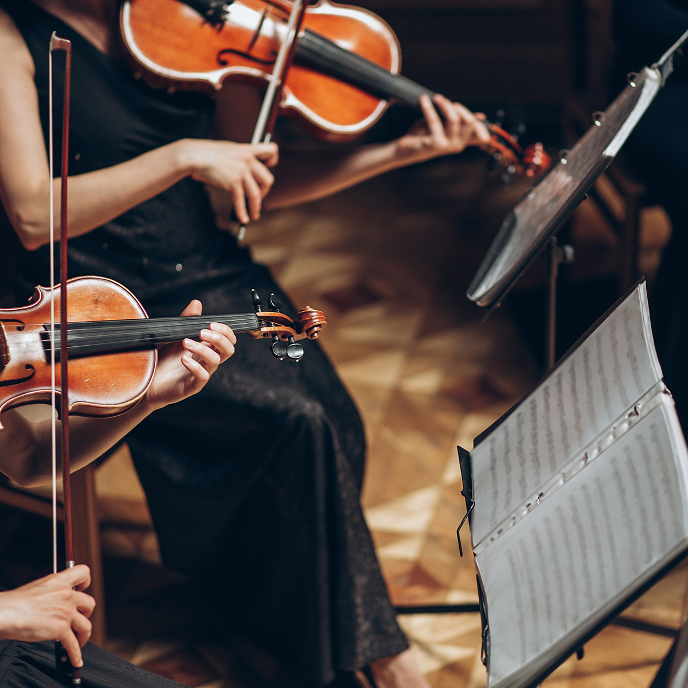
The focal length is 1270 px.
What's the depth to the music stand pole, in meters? 1.80 meters
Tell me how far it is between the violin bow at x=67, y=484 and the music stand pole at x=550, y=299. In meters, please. 0.76 meters
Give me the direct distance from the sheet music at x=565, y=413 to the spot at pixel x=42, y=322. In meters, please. 0.63 meters
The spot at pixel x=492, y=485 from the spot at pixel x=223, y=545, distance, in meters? 0.66 meters
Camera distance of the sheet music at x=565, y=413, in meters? 1.47 meters
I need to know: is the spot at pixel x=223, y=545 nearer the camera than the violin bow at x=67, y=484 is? no
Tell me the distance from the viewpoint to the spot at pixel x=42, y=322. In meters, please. 1.52 meters
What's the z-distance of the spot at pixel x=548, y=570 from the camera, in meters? 1.36 meters
